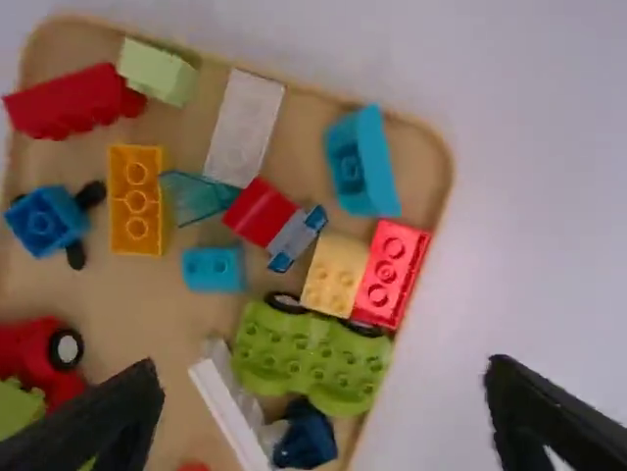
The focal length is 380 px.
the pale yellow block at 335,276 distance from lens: 237mm
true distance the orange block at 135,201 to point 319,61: 142mm
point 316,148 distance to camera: 243mm
